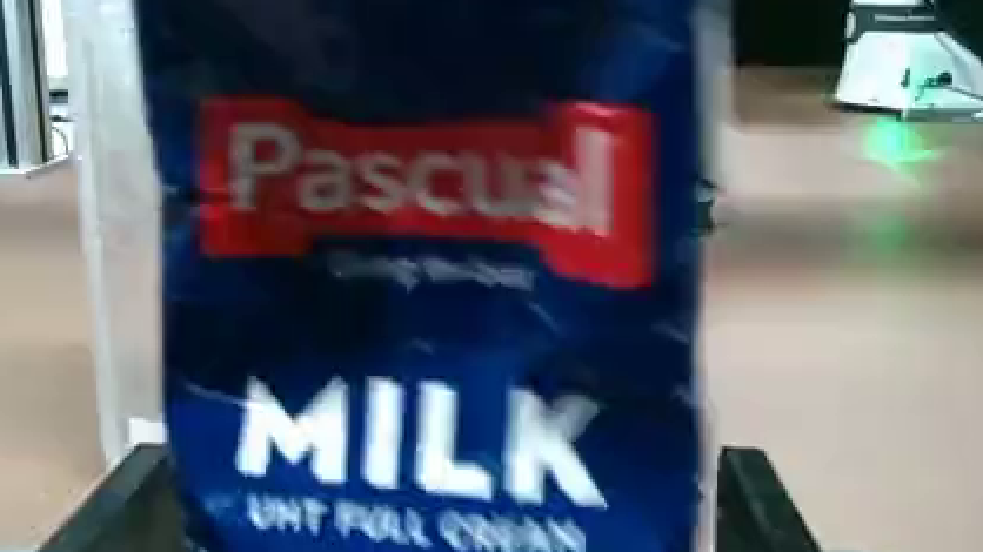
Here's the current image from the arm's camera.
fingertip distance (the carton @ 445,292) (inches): 2.1
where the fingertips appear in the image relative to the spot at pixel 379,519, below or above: above
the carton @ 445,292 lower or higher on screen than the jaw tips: higher
